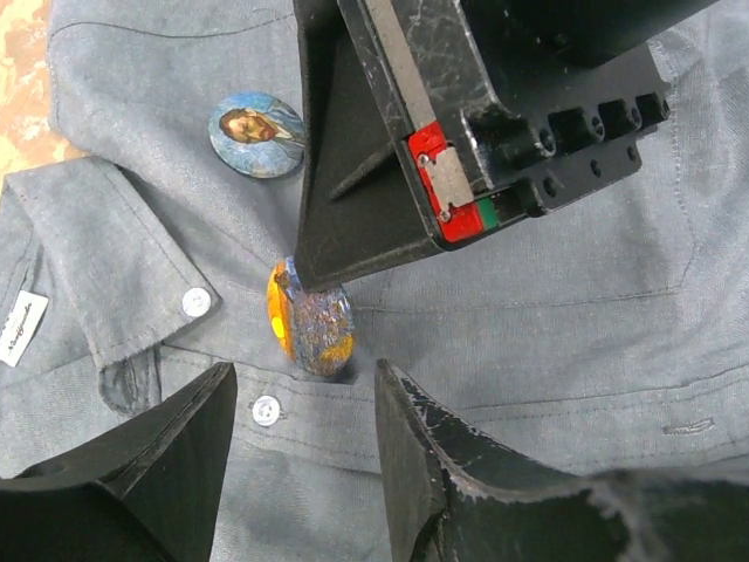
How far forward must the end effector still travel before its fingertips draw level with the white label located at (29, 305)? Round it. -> 0.06 meters
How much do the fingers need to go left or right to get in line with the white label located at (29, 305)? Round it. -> left 0.13 meters
